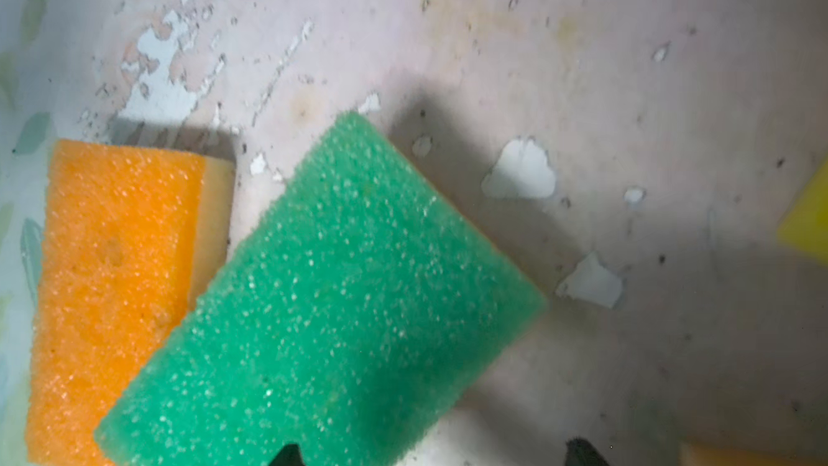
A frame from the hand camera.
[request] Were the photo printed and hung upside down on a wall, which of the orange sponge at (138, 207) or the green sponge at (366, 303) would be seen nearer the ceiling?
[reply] the green sponge
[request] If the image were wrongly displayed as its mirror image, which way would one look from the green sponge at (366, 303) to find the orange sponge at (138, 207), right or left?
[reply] right
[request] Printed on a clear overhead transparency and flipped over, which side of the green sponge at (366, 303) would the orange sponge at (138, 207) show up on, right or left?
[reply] right
